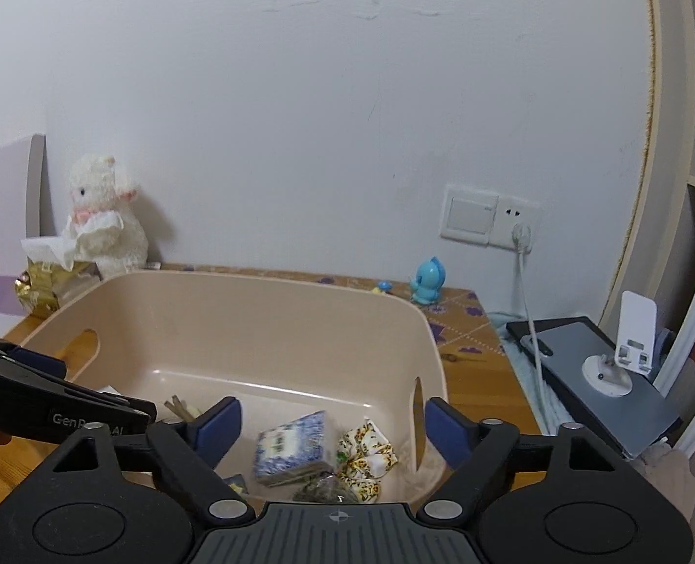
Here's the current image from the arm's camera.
### Point column 629, row 179 or point column 289, row 459, farther from camera?
Point column 629, row 179

### In terms of distance to the camera, which is greater: point column 530, row 51 or point column 380, row 320?
Point column 530, row 51

### Tell me the distance between the camera and point column 372, row 106. In metres, please. Roughly is fine.
0.51 m

### distance point column 530, row 51 and point column 637, row 340
In metres, please. Roughly is fine.
0.47 m

### At what distance from the camera does point column 317, row 292 appear (metres)? Roughly is fine.
0.31 m

### Point column 372, row 106 to point column 317, row 292, how far (metres)? Roughly is fine.
0.35 m

### What's the z-distance of point column 637, row 340 from the camera (metres)? Roughly is fine.
0.39 m

